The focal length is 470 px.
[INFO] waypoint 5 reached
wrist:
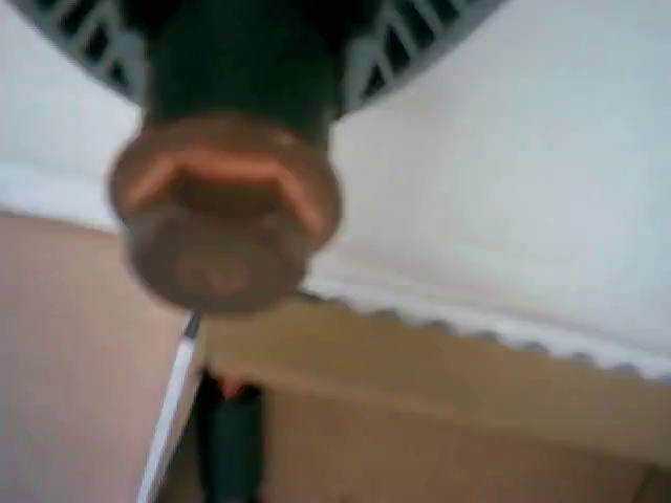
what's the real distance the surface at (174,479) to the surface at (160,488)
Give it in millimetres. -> 8 millimetres
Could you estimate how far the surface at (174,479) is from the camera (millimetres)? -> 250 millimetres
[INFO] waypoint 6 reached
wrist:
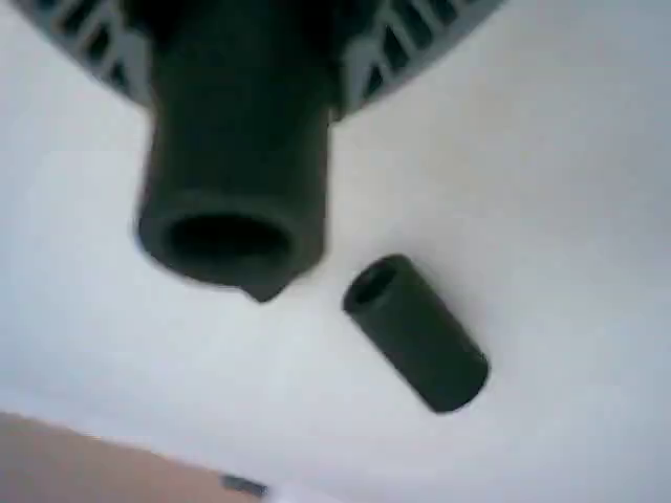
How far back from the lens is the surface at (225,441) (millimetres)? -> 194 millimetres
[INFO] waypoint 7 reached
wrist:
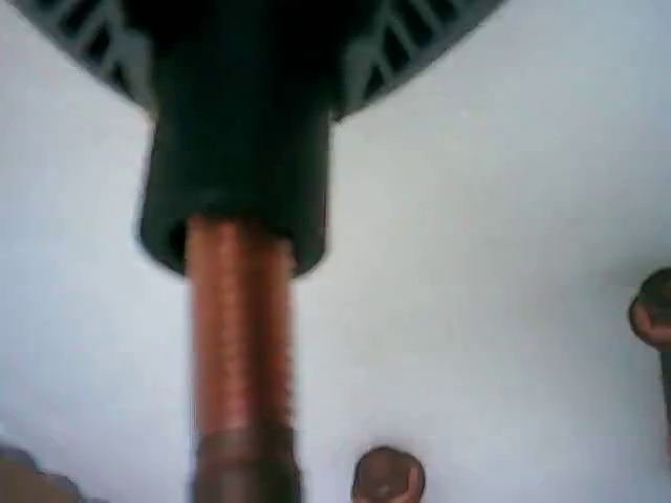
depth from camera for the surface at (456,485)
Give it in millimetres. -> 189 millimetres
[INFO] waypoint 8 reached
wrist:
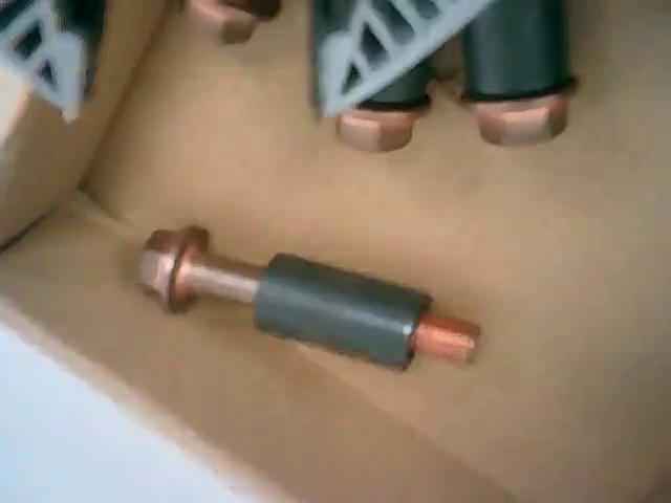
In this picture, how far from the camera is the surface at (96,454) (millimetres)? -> 169 millimetres
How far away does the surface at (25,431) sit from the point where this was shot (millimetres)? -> 167 millimetres
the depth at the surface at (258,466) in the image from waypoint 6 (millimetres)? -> 188 millimetres
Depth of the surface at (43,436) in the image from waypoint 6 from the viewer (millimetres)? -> 188 millimetres
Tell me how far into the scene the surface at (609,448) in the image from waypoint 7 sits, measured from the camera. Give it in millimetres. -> 192 millimetres
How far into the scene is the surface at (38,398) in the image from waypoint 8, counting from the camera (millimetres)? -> 173 millimetres
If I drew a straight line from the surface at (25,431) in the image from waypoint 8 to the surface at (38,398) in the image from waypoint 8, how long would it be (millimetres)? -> 12 millimetres
